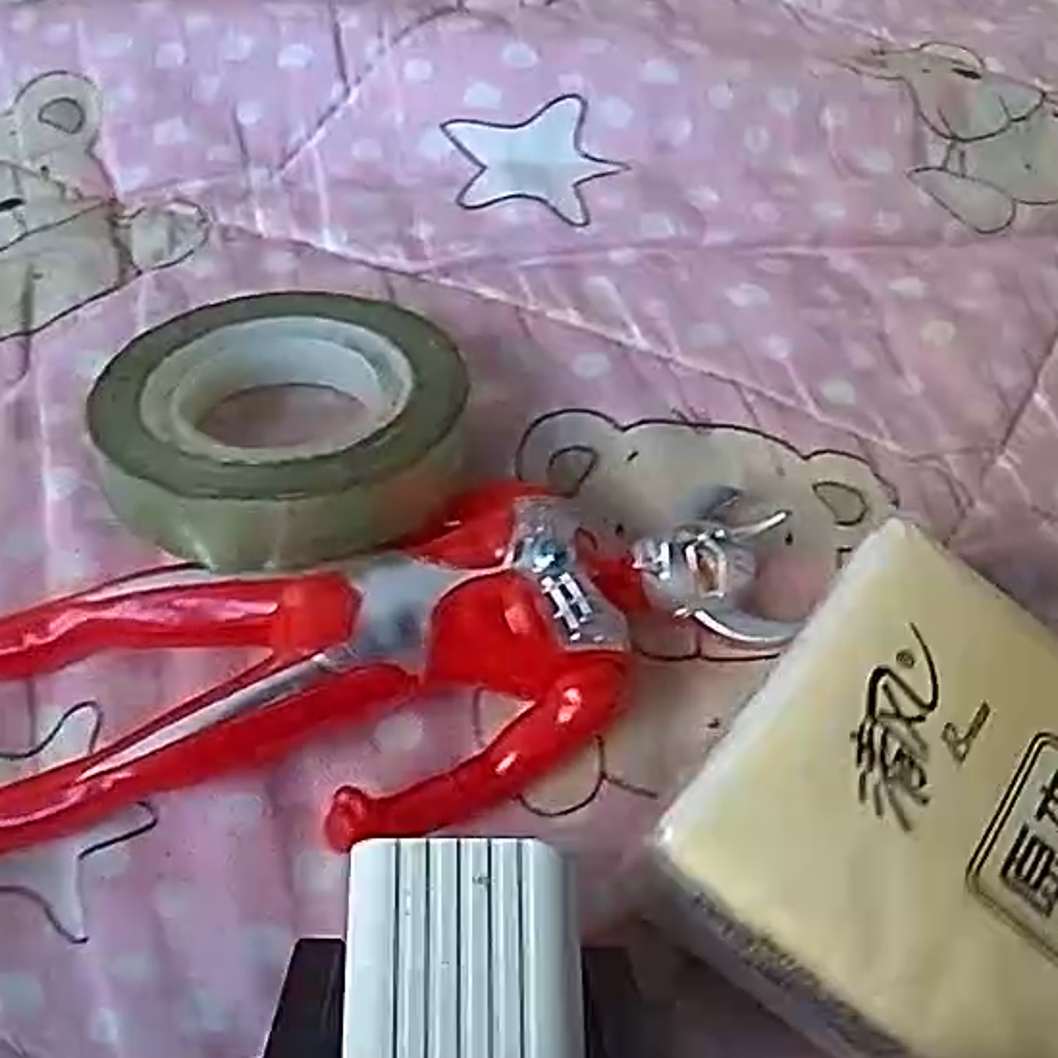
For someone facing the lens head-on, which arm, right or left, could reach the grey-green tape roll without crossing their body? Right
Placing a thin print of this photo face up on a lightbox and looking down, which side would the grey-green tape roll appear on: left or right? Left
